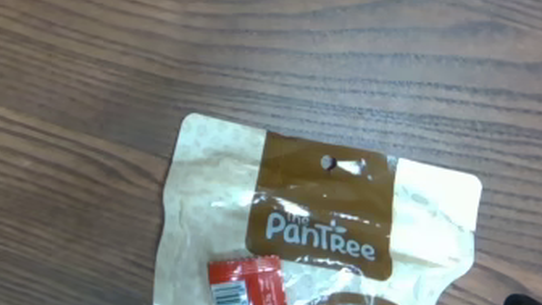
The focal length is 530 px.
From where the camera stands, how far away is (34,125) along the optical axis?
10.33 inches

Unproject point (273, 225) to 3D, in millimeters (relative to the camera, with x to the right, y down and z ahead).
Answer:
(0, 34, 253)

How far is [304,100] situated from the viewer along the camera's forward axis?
27.8cm

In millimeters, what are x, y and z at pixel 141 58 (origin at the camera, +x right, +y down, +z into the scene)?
(-69, -49, 269)

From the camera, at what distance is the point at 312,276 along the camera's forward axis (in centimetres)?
24.9

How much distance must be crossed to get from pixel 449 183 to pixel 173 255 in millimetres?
146

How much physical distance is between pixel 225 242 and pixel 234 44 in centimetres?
10.3

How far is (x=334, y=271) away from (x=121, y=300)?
110 mm

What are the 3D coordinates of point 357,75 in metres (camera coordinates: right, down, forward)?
(0.044, -0.041, 0.281)

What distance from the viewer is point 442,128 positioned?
0.29 m

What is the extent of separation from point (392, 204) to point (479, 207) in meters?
0.05

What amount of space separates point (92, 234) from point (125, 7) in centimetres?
12.1

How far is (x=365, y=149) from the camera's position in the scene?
0.922ft

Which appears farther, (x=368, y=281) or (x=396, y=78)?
(x=396, y=78)

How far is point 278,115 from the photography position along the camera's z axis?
276mm

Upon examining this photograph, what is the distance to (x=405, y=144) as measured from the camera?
0.28 meters

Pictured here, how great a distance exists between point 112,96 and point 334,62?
118 mm

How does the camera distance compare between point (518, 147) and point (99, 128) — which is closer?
point (99, 128)

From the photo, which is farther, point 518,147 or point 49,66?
point 518,147

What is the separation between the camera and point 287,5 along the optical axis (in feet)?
0.91

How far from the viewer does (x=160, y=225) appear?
0.27 metres
